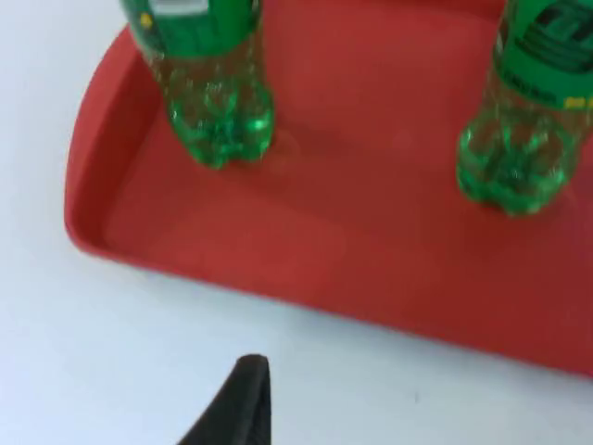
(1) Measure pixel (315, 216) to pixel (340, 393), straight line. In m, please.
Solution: 0.102 metres
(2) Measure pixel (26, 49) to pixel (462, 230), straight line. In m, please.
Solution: 0.327 metres
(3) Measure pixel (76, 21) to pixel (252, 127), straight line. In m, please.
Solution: 0.192 metres
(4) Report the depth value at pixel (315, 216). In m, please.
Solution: 0.329 metres
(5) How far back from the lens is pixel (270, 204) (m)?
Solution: 0.334 metres
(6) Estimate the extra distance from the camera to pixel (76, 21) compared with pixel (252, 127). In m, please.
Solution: 0.095 metres
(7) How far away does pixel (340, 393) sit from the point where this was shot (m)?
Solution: 0.285 metres
